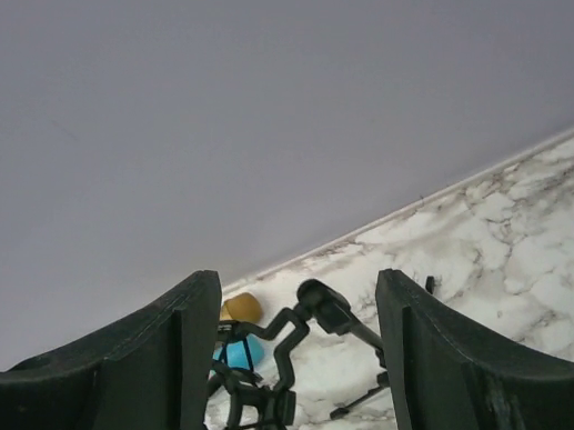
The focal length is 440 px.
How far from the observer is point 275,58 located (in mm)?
370

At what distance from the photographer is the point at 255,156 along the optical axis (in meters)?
0.46

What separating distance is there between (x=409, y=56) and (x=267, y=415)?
0.33 metres

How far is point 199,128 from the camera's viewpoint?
1.357 ft

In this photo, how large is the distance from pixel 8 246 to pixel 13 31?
26.2 centimetres

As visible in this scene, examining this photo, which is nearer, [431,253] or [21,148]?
[21,148]

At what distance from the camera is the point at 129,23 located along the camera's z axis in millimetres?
325

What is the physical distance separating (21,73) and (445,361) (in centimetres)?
37.4

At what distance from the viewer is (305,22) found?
13.78 inches

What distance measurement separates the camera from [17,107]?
361 millimetres

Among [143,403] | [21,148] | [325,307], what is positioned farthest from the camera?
[21,148]

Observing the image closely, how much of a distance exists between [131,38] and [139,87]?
1.72 inches

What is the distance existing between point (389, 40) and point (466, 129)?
0.17 metres

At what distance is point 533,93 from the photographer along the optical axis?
0.47m

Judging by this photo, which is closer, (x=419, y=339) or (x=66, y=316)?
(x=419, y=339)

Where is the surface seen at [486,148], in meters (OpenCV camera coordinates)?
(0.249, -0.083, 0.527)

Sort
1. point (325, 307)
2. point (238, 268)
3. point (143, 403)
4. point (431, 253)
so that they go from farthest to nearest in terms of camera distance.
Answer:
point (238, 268) → point (431, 253) → point (325, 307) → point (143, 403)

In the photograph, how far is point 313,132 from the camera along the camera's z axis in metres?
0.45

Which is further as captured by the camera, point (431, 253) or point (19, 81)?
point (431, 253)

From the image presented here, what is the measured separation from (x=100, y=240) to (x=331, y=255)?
0.29 metres

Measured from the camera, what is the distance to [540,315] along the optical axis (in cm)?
44.2

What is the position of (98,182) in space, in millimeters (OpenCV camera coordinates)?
(-186, -32, 442)

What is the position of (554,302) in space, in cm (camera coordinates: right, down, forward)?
(28.5, 9.3, 44.1)
